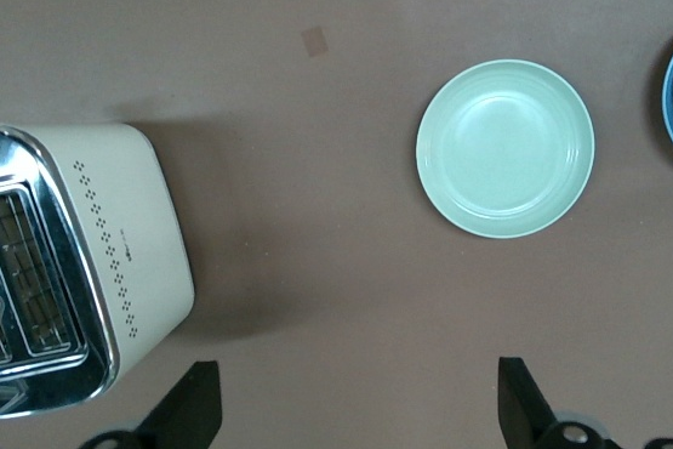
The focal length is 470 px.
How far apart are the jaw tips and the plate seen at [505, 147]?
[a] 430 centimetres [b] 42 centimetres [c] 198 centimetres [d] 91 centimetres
b
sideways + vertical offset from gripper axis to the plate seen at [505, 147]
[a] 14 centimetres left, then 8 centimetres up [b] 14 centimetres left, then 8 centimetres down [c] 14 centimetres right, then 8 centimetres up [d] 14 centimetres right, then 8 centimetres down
c
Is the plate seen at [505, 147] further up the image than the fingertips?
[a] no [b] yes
b
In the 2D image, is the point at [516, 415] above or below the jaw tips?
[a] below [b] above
a
